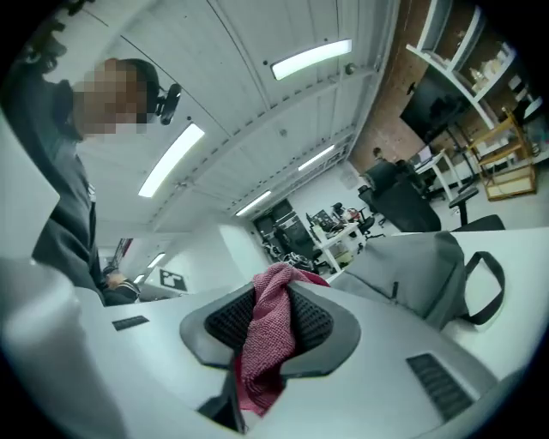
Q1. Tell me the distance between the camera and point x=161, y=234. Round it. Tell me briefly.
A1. The distance from the camera to point x=161, y=234 is 2.7 m.

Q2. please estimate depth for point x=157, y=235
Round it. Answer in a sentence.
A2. Seen from the camera, point x=157, y=235 lies at a depth of 2.6 m.

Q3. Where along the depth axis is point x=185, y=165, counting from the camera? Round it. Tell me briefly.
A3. Along the camera's viewing axis, point x=185, y=165 is 1.9 m out.

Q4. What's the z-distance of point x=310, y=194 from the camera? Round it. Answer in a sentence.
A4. Relative to the camera, point x=310, y=194 sits at a depth of 4.7 m.

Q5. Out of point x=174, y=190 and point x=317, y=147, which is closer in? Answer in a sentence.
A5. In the comparison between point x=174, y=190 and point x=317, y=147, the closer to the camera is point x=174, y=190.

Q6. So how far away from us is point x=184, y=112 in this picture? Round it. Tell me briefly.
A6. The depth at point x=184, y=112 is 1.1 m.

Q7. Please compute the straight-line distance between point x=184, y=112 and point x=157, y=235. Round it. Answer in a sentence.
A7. Taking depth into account, point x=184, y=112 and point x=157, y=235 are 2.9 m apart.

